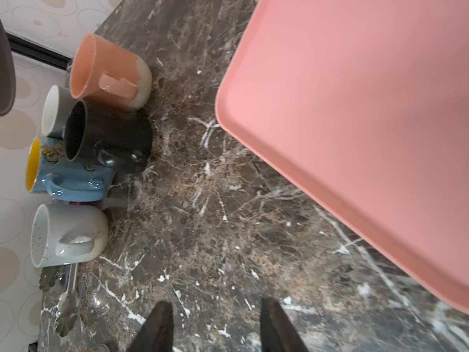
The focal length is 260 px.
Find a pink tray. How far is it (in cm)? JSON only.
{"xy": [405, 88], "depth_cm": 17.7}
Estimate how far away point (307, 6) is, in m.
0.237
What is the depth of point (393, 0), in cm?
19.0
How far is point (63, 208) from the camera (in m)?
0.412
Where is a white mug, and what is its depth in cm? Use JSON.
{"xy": [70, 228], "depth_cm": 39.8}
